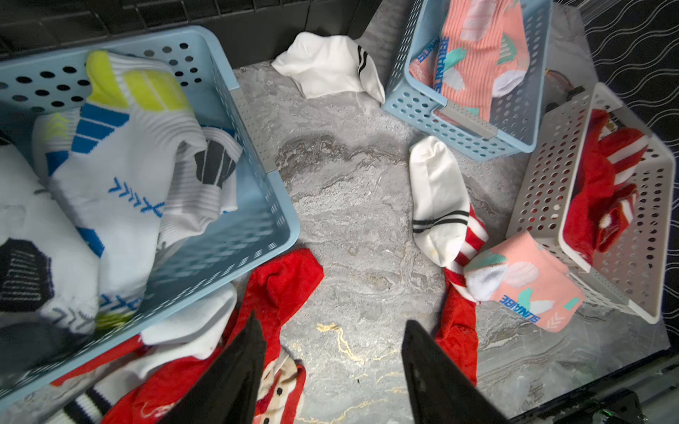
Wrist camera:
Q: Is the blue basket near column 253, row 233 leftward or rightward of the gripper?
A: left
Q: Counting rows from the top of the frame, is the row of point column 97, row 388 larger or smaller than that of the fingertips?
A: larger
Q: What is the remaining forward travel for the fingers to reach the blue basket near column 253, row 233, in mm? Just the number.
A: 169
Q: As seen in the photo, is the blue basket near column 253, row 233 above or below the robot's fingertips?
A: above
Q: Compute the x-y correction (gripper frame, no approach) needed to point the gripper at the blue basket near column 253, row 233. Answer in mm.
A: left: 95; down: 68
